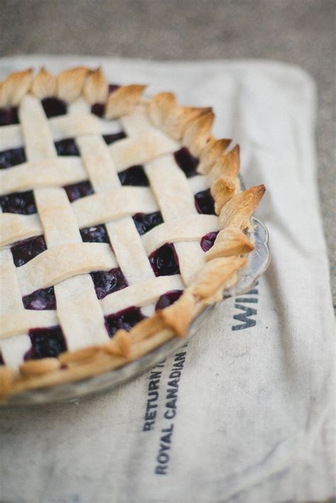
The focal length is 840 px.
the glass pie dish @ [161, 351] distance from the spot at pixel [74, 220]: 14 centimetres
the spot at pixel [74, 220] depth from viewpoint: 65 centimetres
measured depth of the spot at pixel [124, 296]: 60 centimetres
the glass pie dish @ [161, 351] z distance from camera: 56 centimetres
